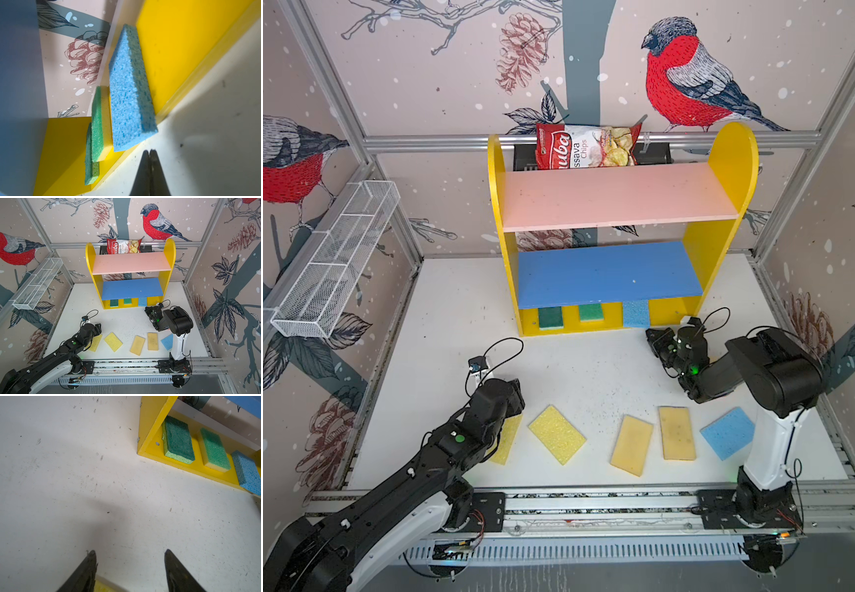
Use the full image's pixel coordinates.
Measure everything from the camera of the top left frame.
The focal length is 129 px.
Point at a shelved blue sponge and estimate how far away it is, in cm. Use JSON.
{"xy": [129, 92], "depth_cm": 12.0}
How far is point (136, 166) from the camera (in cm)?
15.5
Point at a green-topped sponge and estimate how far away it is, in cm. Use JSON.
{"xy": [97, 124], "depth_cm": 22.1}
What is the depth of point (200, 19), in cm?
7.4
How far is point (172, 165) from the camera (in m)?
0.103
